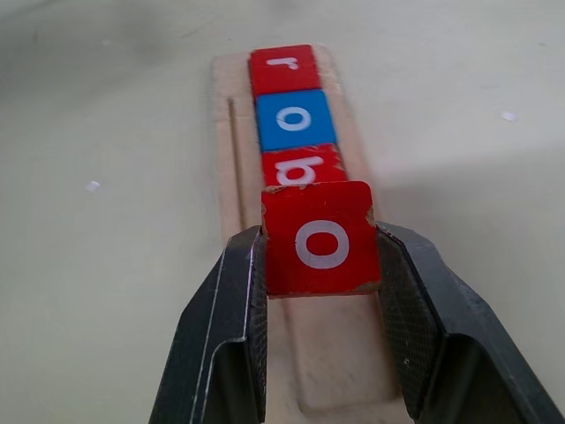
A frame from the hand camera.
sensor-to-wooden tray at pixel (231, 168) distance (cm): 14.3
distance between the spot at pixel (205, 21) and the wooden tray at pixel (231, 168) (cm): 10.4
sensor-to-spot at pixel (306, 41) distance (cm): 18.4
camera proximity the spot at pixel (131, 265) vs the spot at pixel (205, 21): spot at pixel (131, 265)
